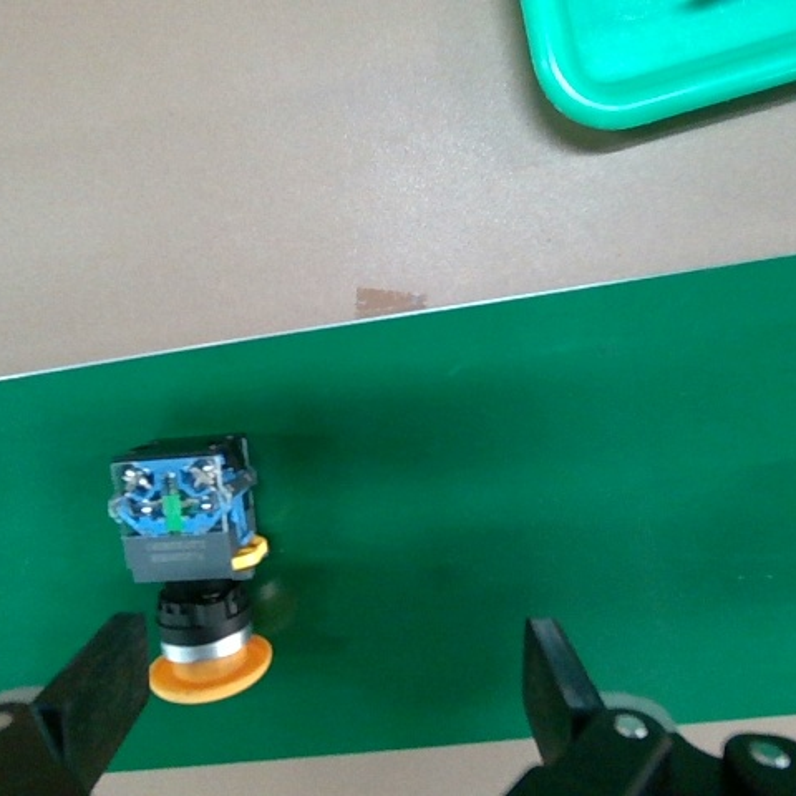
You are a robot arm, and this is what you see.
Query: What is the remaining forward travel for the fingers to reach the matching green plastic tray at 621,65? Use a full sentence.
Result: In the gripper's forward direction, the gap from the tips to the matching green plastic tray at 621,65 measures 10.1 centimetres.
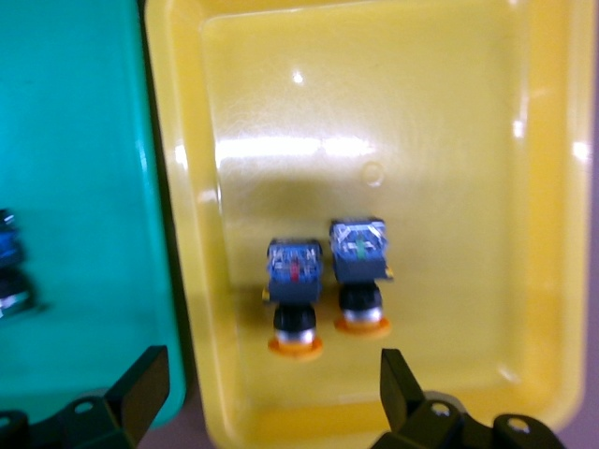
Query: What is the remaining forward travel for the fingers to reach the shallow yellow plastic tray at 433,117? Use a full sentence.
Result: In the gripper's forward direction, the gap from the tips to the shallow yellow plastic tray at 433,117 measures 9.9 centimetres.
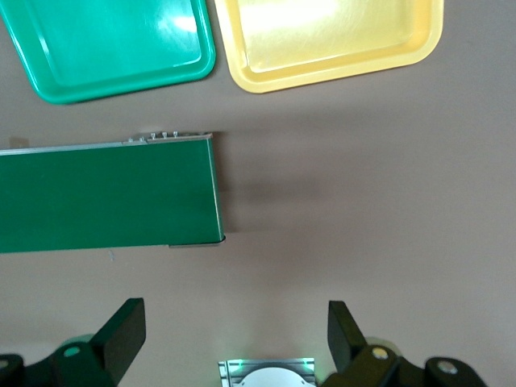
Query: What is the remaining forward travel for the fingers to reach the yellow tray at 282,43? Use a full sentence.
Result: In the gripper's forward direction, the gap from the tips to the yellow tray at 282,43 measures 27.3 centimetres.
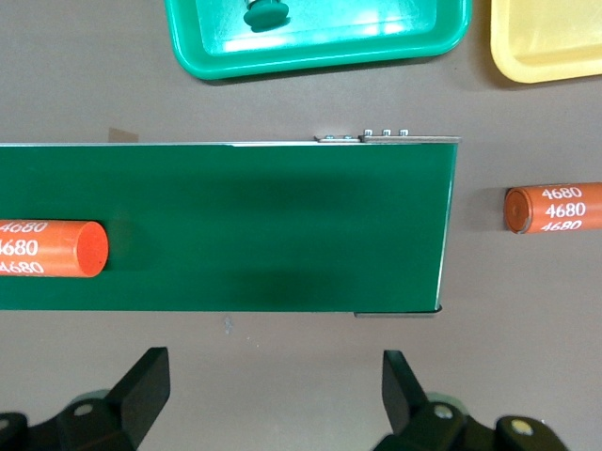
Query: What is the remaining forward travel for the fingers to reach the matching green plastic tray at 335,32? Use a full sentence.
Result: In the gripper's forward direction, the gap from the tips to the matching green plastic tray at 335,32 measures 18.6 centimetres.
